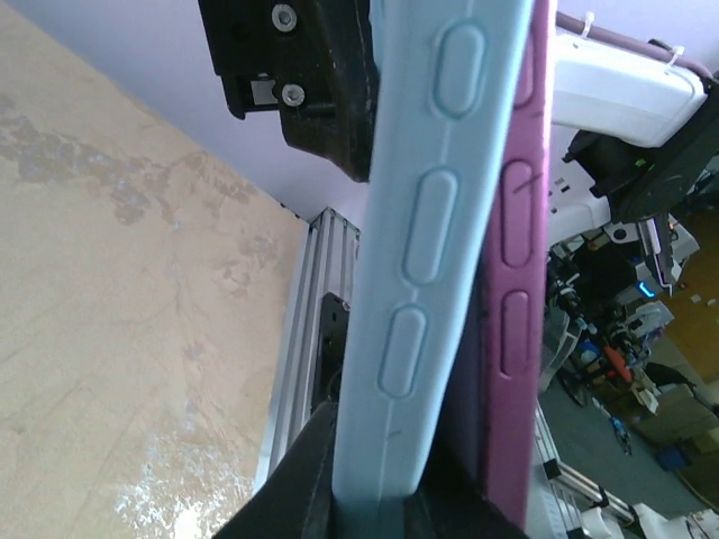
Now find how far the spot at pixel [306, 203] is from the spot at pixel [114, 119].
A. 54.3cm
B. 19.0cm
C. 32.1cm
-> C
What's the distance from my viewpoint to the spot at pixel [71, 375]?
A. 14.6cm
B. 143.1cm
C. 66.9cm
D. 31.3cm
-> D
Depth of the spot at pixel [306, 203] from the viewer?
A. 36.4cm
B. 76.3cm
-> B
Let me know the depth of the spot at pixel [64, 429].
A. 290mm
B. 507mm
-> A
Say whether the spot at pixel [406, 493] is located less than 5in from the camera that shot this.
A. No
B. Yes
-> B
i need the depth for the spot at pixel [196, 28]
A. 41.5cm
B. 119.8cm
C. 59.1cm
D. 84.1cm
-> C
